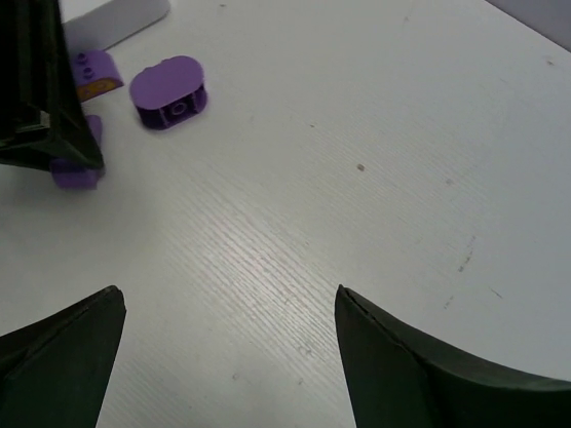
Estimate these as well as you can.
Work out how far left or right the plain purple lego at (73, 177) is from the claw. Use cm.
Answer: left: 13.2
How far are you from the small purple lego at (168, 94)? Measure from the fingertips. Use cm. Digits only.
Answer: 23.1
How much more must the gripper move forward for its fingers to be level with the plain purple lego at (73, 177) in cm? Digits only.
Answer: 16.6
